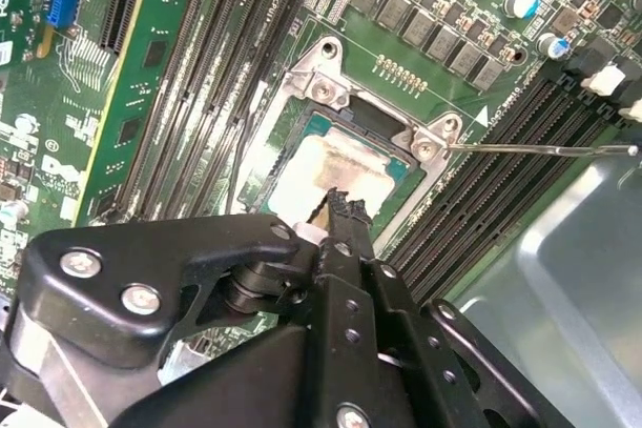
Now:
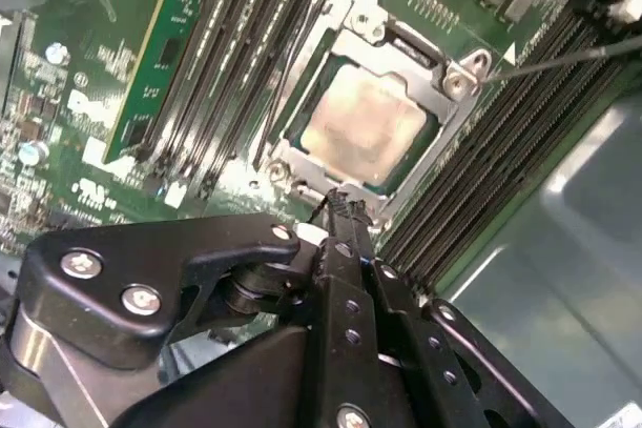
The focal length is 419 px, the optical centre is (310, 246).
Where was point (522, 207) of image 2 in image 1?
[499, 259]
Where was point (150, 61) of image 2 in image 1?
[108, 145]
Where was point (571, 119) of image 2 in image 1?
[548, 177]
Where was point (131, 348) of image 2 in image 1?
on the gripper
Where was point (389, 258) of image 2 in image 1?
hidden
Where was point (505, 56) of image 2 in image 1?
[477, 119]
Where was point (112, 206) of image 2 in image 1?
hidden
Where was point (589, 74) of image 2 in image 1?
[566, 136]
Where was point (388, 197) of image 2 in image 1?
hidden
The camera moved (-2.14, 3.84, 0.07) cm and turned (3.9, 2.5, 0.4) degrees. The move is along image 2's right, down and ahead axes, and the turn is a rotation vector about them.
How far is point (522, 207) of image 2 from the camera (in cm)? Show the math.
In image 1: (499, 259)
Lens distortion: small
Without the rotation = (499, 259) rotated by (-3.9, -2.5, -0.4) degrees = (478, 286)
Disparity in y = 286 - 207 = 79 px
Pixels from centre = 286 - 246 = 40 px
Depth = (focal length * move down - pixels from centre * move ahead) / disparity = (419 * 3.84 - 40 * 0.07) / 79 = (1608.96 - 2.8) / 79 = 1606.16 / 79 = 20.3 cm
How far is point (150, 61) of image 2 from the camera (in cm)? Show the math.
In image 1: (108, 145)
Lens distortion: small
Without the rotation = (108, 145) rotated by (-3.9, -2.5, -0.4) degrees = (87, 174)
Disparity in y = 174 - 61 = 113 px
Pixels from centre = 174 - 246 = -72 px
Depth = (focal length * move down - pixels from centre * move ahead) / disparity = (419 * 3.84 - (-72) * 0.07) / 113 = (1608.96 - (-5.04)) / 113 = 1614 / 113 = 14.3 cm
